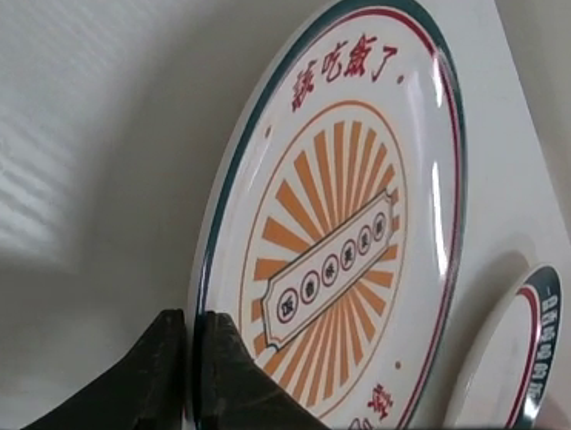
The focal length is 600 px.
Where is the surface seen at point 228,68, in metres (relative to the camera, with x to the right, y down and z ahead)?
(-0.015, -0.039, 0.162)

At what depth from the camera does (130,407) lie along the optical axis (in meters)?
0.08

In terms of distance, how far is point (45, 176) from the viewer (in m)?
0.12

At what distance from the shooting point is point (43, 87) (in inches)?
4.78

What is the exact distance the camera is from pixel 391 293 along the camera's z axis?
255 mm

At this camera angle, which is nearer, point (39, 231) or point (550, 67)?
point (39, 231)

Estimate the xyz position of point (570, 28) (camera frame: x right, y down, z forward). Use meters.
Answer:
(0.130, -0.085, 0.299)

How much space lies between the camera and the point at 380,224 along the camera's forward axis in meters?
0.23

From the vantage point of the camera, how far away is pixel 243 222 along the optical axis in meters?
0.17

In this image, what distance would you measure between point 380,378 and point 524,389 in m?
0.24

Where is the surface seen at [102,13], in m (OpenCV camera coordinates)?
(-0.040, -0.043, 0.129)

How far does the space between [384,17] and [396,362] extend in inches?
5.76

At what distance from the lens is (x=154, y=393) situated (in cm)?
8.9

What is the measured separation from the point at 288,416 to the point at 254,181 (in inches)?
3.68

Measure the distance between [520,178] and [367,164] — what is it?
183 millimetres

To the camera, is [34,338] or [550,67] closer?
[34,338]

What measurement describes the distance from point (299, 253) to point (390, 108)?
62 mm

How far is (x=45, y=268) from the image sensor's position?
0.13 metres

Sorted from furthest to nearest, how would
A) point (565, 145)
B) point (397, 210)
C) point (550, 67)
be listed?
point (565, 145), point (550, 67), point (397, 210)

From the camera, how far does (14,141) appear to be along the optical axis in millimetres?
118

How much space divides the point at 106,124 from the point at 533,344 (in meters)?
0.39

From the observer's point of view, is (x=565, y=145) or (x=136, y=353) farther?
(x=565, y=145)

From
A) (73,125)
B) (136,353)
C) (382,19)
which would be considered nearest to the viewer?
(136,353)
